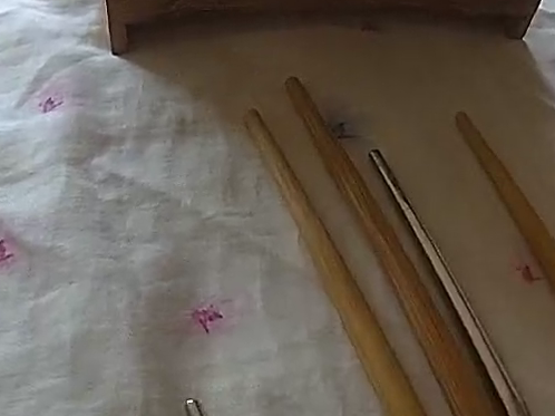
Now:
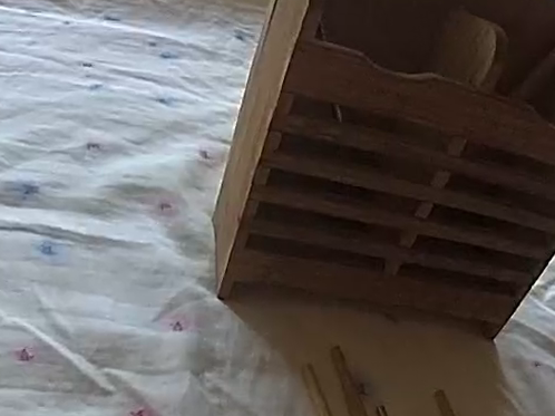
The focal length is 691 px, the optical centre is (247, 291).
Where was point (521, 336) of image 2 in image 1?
out of view
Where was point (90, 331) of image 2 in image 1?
out of view
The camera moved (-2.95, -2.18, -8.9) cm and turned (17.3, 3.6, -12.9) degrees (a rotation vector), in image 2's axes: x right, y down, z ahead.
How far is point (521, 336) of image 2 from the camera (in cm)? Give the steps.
Match in image 1: out of view, so can't triangulate
Estimated depth ≈ 32.7 cm
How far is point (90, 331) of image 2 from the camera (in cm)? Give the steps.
Match in image 1: out of view, so can't triangulate
Estimated depth ≈ 25.3 cm
